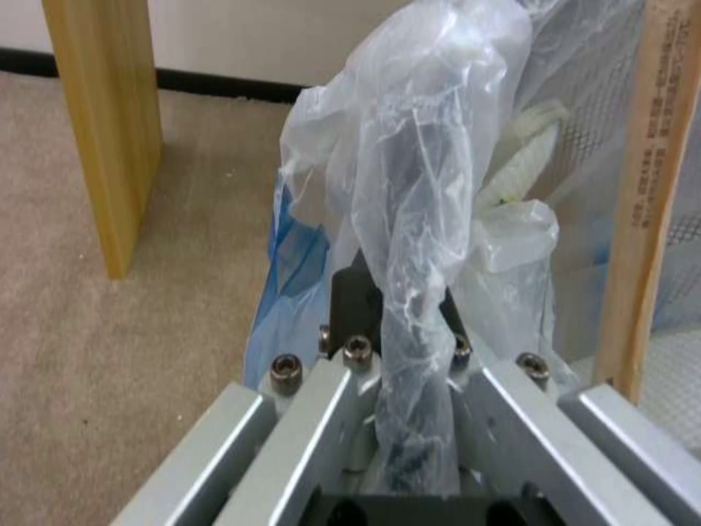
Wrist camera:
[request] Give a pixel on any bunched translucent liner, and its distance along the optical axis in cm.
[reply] [409, 241], 9.7 cm
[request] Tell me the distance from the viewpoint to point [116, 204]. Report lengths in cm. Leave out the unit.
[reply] 59.8
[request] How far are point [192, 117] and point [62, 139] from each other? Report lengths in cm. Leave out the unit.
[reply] 31.0
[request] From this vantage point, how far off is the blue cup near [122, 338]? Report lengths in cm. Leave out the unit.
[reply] Not visible
